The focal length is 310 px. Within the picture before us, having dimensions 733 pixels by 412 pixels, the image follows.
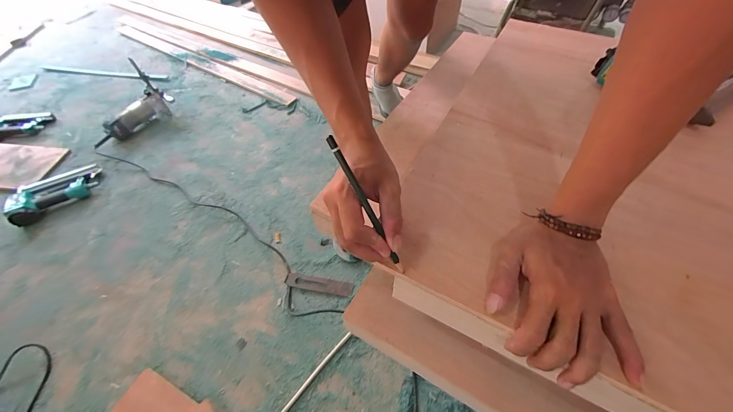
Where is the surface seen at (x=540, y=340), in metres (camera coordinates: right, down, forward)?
(0.155, 0.120, 0.274)

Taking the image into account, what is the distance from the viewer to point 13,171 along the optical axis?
4.037 ft

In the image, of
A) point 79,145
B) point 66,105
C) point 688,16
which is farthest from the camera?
point 66,105

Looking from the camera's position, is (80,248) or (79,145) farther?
(79,145)

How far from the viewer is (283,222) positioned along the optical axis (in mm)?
951

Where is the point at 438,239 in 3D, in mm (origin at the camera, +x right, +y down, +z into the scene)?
(83, 38, 358)

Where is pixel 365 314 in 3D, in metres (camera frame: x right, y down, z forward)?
(-0.002, 0.159, 0.454)

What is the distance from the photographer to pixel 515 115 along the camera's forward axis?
497 mm

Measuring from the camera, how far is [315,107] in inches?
52.35

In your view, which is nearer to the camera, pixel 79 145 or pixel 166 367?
pixel 166 367

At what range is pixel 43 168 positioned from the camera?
48.33 inches

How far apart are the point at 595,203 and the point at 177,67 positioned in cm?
191.1

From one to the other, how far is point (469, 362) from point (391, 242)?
0.227 meters

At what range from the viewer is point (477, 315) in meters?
0.310

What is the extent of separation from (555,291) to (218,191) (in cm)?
103.3

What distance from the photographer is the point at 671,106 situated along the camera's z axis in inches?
8.60

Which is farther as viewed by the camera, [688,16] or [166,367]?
[166,367]

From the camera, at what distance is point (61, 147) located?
4.174ft

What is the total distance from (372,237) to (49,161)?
1601 millimetres

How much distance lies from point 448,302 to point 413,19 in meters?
0.584

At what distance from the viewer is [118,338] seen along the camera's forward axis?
2.515 ft

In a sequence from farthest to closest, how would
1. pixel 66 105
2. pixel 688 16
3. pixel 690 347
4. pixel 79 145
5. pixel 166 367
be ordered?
pixel 66 105
pixel 79 145
pixel 166 367
pixel 690 347
pixel 688 16

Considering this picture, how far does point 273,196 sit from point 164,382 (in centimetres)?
55.7
